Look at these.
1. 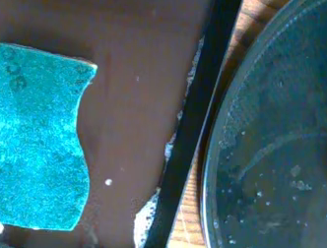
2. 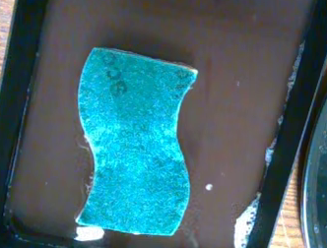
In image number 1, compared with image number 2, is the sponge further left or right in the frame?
left

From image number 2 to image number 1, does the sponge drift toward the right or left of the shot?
left

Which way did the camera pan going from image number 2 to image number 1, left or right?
right

